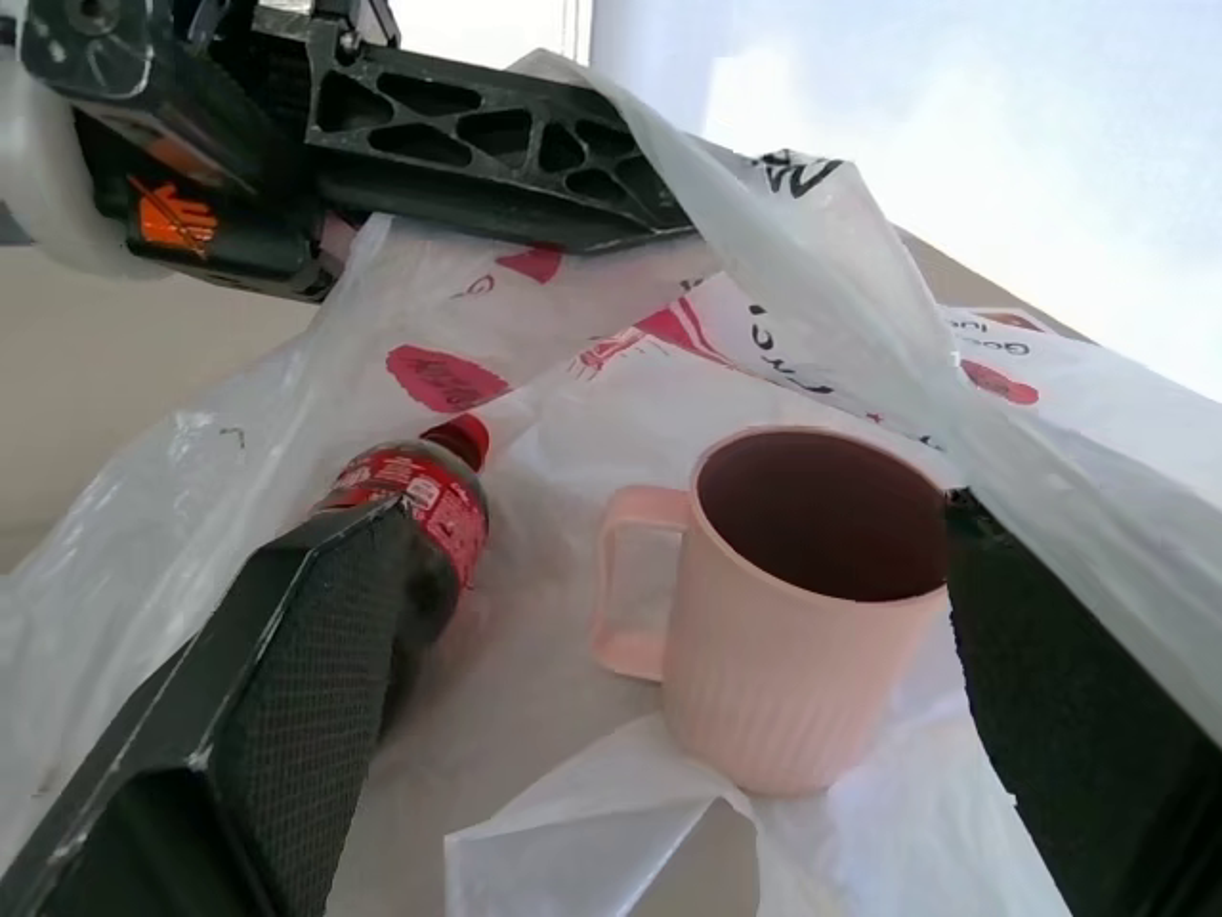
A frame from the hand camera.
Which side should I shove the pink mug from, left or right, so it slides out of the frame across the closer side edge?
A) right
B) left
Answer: B) left
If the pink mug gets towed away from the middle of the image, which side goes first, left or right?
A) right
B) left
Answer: A) right
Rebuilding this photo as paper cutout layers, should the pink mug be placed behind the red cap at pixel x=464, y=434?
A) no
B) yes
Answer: A) no
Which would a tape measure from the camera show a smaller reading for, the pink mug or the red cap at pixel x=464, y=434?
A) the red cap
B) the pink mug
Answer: B) the pink mug
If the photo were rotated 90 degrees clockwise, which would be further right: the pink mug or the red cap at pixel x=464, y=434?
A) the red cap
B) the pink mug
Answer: A) the red cap
